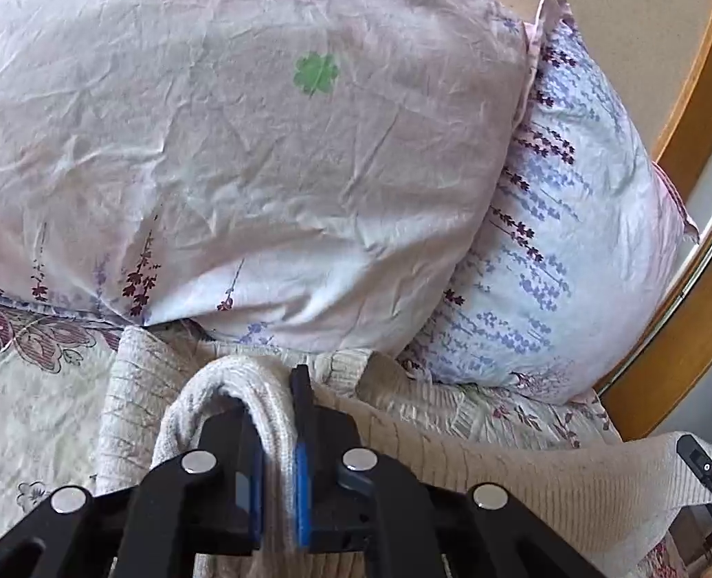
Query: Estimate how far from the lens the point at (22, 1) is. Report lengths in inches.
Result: 4.5 in
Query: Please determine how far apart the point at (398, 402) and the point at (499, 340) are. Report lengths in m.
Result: 0.123 m
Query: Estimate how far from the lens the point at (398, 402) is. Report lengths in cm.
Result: 36.4 cm
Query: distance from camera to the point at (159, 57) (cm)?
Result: 15.4 cm
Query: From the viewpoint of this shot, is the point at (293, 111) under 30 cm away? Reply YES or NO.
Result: YES
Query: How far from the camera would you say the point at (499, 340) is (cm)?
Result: 40.6 cm
